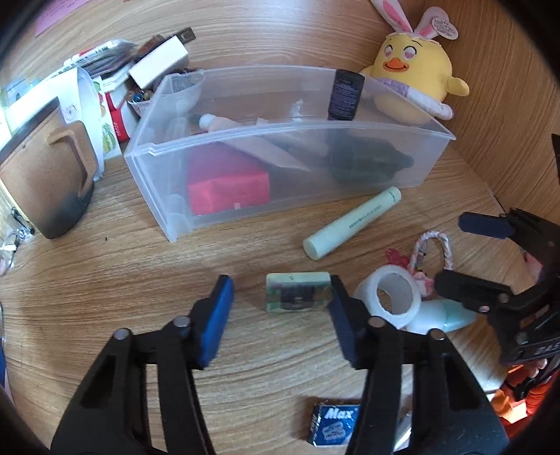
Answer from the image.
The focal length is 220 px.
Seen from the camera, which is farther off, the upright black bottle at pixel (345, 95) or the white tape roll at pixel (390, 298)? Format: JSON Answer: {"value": "upright black bottle"}
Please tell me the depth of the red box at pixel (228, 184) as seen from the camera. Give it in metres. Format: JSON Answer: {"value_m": 0.121}
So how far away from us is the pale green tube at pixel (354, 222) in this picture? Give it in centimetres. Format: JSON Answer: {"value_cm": 14.5}
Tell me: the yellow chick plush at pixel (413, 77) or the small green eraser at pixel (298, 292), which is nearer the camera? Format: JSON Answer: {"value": "small green eraser"}
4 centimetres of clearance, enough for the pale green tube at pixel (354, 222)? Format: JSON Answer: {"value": true}
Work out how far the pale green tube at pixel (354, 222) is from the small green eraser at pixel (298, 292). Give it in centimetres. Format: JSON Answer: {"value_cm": 6.8}
